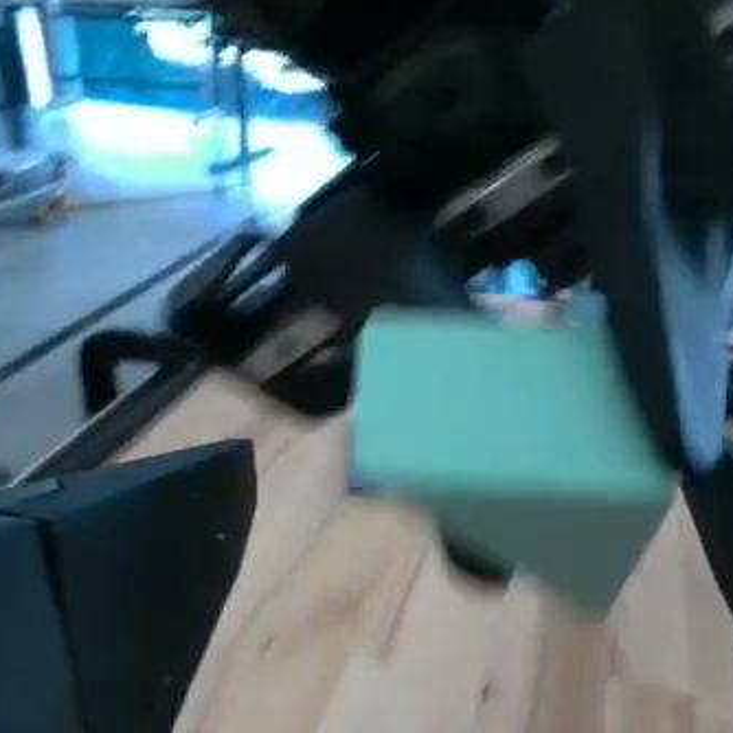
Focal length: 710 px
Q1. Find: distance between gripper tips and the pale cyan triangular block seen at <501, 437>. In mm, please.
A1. 10 mm

